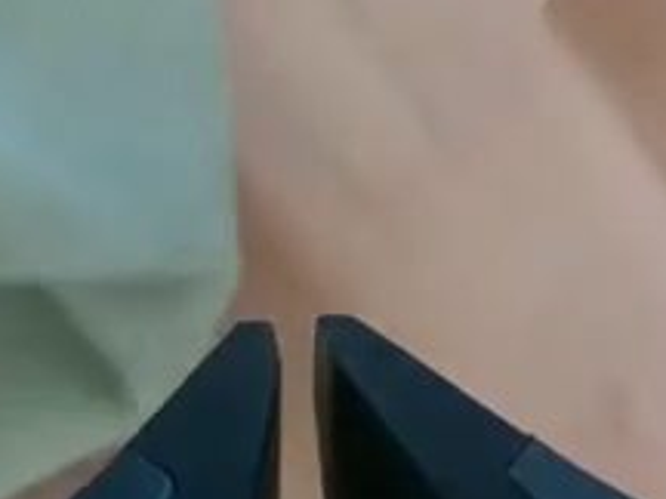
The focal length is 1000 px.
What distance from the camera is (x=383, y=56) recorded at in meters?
0.232

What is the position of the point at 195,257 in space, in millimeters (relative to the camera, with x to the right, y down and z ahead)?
(-27, 1, 195)

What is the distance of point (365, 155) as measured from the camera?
8.94 inches

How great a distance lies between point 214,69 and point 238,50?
0.048 ft

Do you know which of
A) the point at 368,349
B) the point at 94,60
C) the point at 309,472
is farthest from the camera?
the point at 309,472

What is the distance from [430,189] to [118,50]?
79 millimetres

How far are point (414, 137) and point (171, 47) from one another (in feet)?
0.206

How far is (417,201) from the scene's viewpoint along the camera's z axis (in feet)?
0.756

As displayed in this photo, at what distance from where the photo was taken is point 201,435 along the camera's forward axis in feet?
0.251

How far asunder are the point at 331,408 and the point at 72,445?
10.9 cm

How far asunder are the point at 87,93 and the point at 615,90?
0.441 feet

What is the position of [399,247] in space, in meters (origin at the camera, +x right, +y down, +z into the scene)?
(0.014, -0.001, 0.227)

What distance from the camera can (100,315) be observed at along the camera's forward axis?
0.618 feet

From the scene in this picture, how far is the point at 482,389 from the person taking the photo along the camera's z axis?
0.752 feet

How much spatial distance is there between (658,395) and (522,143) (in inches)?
2.62

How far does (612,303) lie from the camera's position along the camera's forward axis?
0.245 meters

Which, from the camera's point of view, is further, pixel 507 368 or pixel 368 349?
pixel 507 368

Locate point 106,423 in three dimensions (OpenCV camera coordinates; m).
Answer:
(-0.044, 0.034, 0.192)

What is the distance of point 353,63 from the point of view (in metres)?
0.230

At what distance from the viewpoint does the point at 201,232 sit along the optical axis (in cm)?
19.7

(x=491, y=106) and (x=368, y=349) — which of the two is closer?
(x=368, y=349)

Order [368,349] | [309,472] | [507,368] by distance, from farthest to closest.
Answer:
[507,368] → [309,472] → [368,349]

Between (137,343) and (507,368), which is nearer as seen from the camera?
(137,343)
